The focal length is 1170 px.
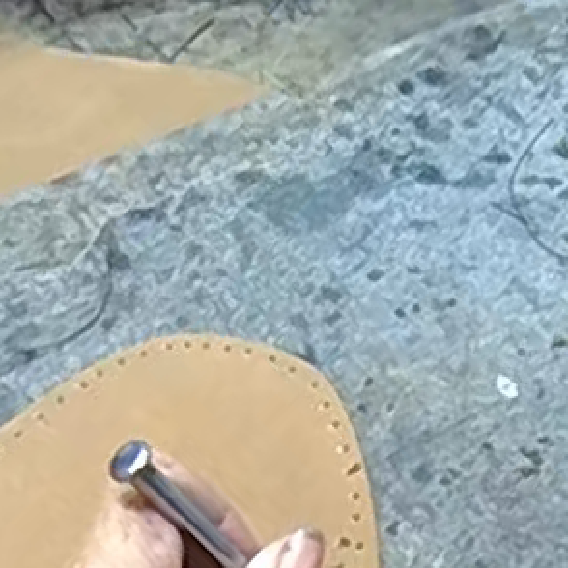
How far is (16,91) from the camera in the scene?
613 millimetres

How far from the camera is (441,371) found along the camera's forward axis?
1.139ft

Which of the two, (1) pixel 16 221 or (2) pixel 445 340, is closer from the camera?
(2) pixel 445 340

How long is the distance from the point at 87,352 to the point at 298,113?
124 millimetres

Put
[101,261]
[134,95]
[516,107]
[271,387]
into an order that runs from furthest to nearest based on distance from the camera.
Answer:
1. [134,95]
2. [516,107]
3. [101,261]
4. [271,387]

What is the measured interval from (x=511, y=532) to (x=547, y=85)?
0.631 ft

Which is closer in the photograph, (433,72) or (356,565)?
(356,565)

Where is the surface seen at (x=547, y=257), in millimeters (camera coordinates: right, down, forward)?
(85, -9, 374)

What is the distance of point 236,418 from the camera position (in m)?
0.338

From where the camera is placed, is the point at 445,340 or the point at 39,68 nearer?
the point at 445,340

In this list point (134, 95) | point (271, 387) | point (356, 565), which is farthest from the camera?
point (134, 95)

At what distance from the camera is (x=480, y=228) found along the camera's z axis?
0.387 m

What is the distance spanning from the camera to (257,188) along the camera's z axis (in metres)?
0.408

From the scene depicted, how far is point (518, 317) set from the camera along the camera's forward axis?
0.358m

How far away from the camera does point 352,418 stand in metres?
0.338

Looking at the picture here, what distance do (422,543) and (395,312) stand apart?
0.276ft

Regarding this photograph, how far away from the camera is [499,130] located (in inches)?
16.55

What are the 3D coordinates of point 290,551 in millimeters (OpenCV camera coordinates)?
(1, 58, 251)

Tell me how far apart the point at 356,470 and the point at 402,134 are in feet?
0.484

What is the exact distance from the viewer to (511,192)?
1.308 ft

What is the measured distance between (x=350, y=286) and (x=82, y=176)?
0.345 ft

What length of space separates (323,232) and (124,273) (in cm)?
6.6

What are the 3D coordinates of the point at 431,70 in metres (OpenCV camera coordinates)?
(0.056, -0.080, 0.442)
